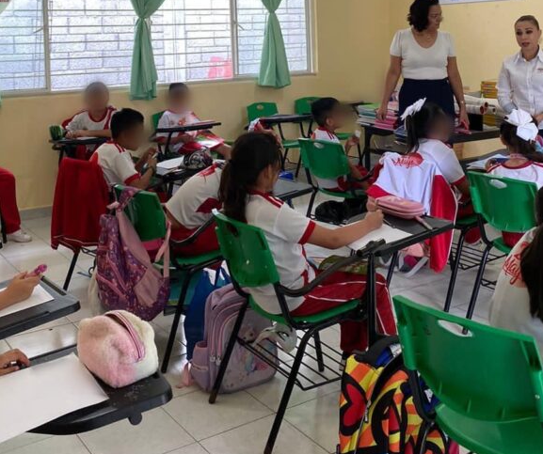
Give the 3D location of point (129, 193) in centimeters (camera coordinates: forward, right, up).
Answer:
(308, -60, 14)

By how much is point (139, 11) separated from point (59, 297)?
4417 mm

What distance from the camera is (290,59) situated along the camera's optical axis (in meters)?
6.87

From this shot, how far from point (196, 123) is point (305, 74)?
1.82 m

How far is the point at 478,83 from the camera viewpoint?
6429 millimetres

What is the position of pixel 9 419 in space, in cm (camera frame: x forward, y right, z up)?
(120, -43, -32)

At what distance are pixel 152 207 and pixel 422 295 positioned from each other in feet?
5.10

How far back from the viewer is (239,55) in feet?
21.4

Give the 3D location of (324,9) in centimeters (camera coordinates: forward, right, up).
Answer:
(690, 49, 204)

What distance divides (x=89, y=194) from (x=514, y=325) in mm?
2418

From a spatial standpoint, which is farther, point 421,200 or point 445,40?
point 445,40

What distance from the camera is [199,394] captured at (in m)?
2.80

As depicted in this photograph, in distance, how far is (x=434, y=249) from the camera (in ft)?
11.6

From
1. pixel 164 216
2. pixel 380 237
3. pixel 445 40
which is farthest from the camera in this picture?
pixel 445 40

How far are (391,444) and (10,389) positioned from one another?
94 centimetres

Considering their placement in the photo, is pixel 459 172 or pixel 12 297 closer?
pixel 12 297

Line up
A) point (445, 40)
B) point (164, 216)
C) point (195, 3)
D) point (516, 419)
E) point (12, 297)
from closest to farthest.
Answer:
1. point (516, 419)
2. point (12, 297)
3. point (164, 216)
4. point (445, 40)
5. point (195, 3)

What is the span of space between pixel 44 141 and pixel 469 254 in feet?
10.9

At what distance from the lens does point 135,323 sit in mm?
1345

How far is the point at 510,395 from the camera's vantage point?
144 cm

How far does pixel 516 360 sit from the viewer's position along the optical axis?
1.38 m

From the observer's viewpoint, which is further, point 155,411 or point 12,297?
point 155,411

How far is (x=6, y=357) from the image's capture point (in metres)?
1.41
